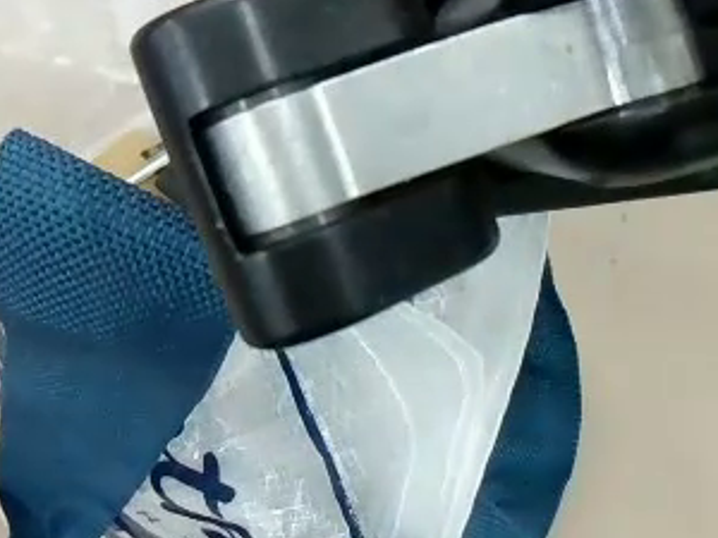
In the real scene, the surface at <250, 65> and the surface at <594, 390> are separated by 393 mm, point to point.
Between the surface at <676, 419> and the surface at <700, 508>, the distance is 51 mm.
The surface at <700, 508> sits 434 mm from the camera.
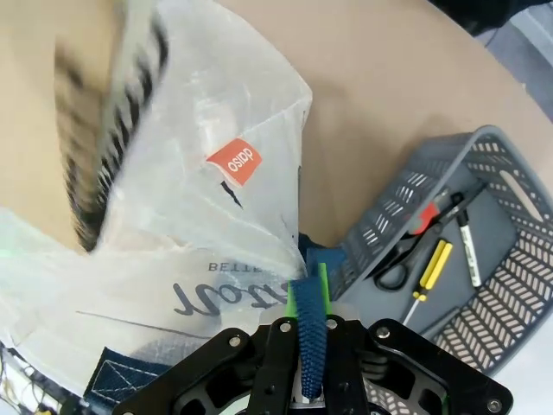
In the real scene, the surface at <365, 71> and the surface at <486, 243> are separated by 274 mm, point to point.
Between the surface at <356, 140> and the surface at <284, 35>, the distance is 144 mm.
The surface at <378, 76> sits 319 mm from the camera.
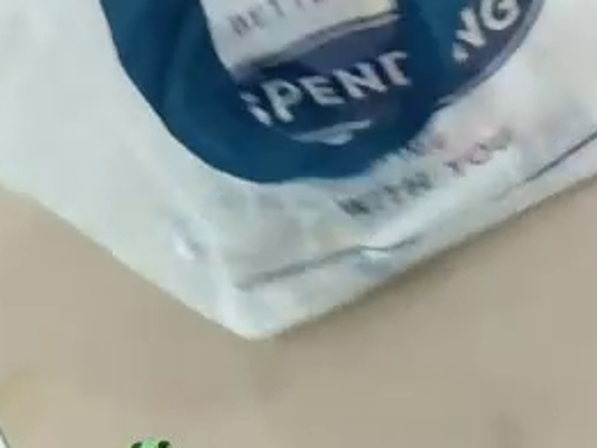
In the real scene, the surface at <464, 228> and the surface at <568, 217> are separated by 53 mm, point to point.
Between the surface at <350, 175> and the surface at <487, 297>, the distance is 126 mm.
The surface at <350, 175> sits 327 mm from the camera.
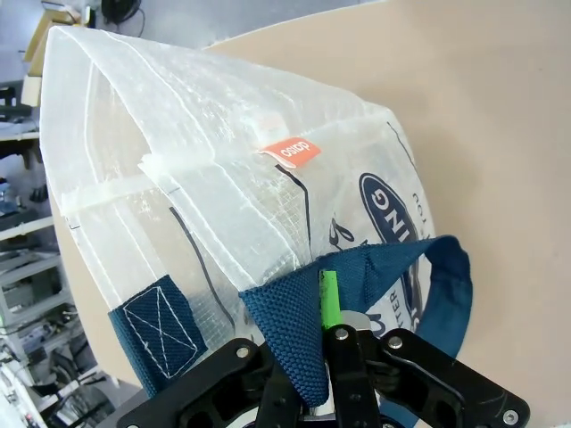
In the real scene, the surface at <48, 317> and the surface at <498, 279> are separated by 2787 mm, point to point.
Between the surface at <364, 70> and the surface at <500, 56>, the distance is 162 mm.
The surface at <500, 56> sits 269 mm from the camera.
